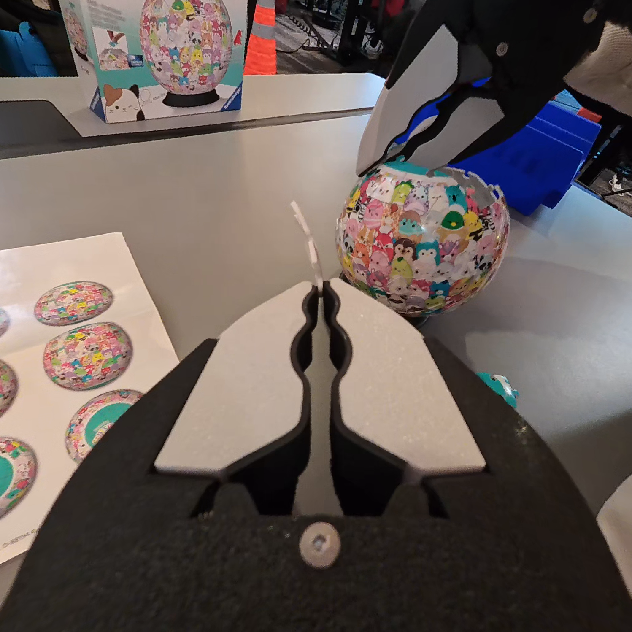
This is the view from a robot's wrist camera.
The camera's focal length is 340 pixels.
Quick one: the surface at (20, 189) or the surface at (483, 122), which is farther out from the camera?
the surface at (20, 189)
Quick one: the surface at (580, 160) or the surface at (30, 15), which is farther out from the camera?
the surface at (30, 15)
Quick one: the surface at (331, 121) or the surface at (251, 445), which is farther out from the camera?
the surface at (331, 121)
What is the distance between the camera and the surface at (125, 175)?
~34.5 cm
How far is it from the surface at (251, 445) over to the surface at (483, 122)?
~23.1 cm
